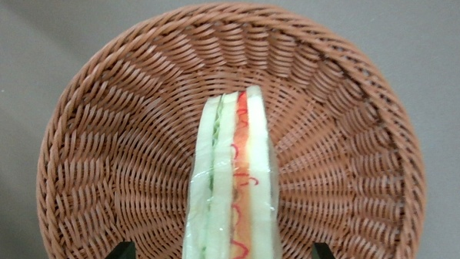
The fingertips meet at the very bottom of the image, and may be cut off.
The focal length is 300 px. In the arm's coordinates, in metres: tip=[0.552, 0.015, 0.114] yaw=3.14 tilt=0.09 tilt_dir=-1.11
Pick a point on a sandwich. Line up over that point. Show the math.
Sandwich: pixel (230, 202)
Spot straight below the gripper: (226, 246)
Gap right in the picture ≈ 0.002 m
Gap up in the picture ≈ 0.022 m
Picture right, in the arm's axes = (cos(yaw), sin(yaw)) = (cos(3.14), sin(3.14)) = (-1.000, 0.002)
Picture up, in the arm's axes = (-sin(yaw), cos(yaw)) = (-0.002, -1.000)
Move = gap right · picture right + gap up · picture up = 0.002 · (-1.000, 0.002) + 0.022 · (-0.002, -1.000) = (-0.002, -0.022) m
Goal = tip + move = (0.552, 0.015) + (-0.002, -0.022) = (0.550, -0.007) m
Length of the move = √((-0.002)² + (-0.022)²) = 0.022 m
Lined up before moving (within 0.02 m)? 0.022 ≥ 0.02, so no
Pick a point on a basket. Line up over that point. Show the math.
Basket: pixel (115, 139)
Spot straight below the gripper: (226, 246)
Gap right in the picture ≈ -0.107 m
Gap up in the picture ≈ 0.056 m
Picture right, in the arm's axes = (cos(yaw), sin(yaw)) = (cos(3.14), sin(3.14)) = (-1.000, 0.002)
Picture up, in the arm's axes = (-sin(yaw), cos(yaw)) = (-0.002, -1.000)
Move = gap right · picture right + gap up · picture up = -0.107 · (-1.000, 0.002) + 0.056 · (-0.002, -1.000) = (0.107, -0.056) m
Goal = tip + move = (0.552, 0.015) + (0.107, -0.056) = (0.659, -0.041) m
Length of the move = √(0.107² + (-0.056)²) = 0.121 m
Lined up before moving (within 0.02 m)? 0.121 ≥ 0.02, so no
